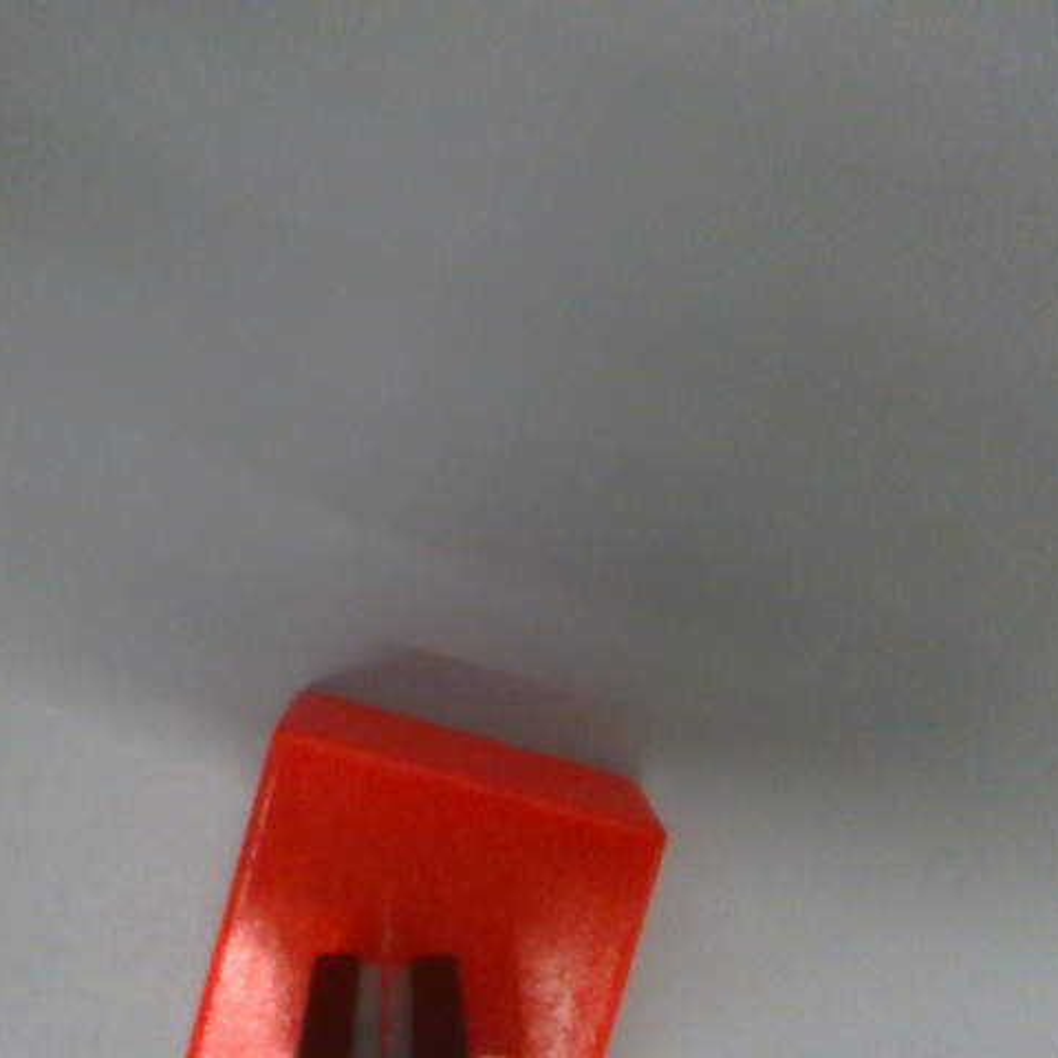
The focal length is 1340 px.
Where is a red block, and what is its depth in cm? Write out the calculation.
Location: (404, 838)
Edges: (236, 869), (628, 976)
Apparent size = √((628 − 236)² + (976 − 869)²) = 406 px
Real size ≈ 4.2 cm
Depth = focal length × real size / apparent size = 1340 × 4.2 / 406 = 13.9 cm
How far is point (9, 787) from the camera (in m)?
0.160
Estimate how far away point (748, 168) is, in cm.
15.1
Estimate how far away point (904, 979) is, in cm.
15.9
